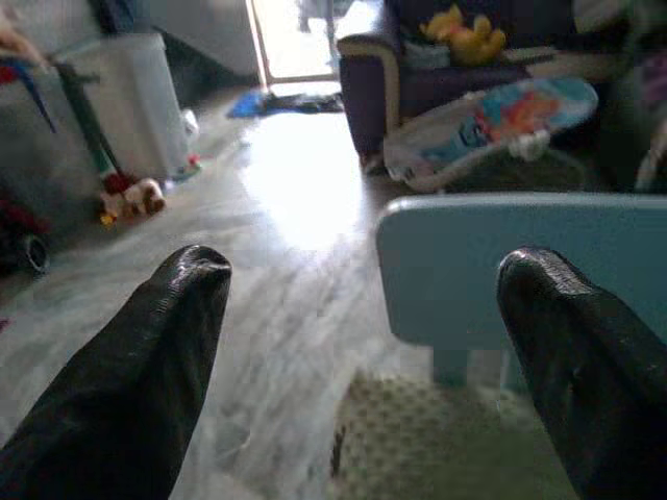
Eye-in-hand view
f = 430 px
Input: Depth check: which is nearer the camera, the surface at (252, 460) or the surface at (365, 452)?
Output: For the surface at (252, 460) versus the surface at (365, 452), closer to the camera is the surface at (365, 452).
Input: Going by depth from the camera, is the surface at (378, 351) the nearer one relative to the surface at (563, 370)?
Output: No.
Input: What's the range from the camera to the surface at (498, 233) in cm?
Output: Looking through the camera, the surface at (498, 233) is about 43.7 cm away.
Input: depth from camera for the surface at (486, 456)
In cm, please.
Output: The surface at (486, 456) is at a depth of 45.1 cm.
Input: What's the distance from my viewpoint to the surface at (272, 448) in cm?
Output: The range from the camera to the surface at (272, 448) is 90.5 cm.
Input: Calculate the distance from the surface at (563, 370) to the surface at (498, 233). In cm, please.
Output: Measured in 3D, the distance from the surface at (563, 370) to the surface at (498, 233) is 38.4 cm.
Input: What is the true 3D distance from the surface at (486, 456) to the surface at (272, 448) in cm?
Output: Straight-line distance, the surface at (486, 456) to the surface at (272, 448): 57.9 cm.
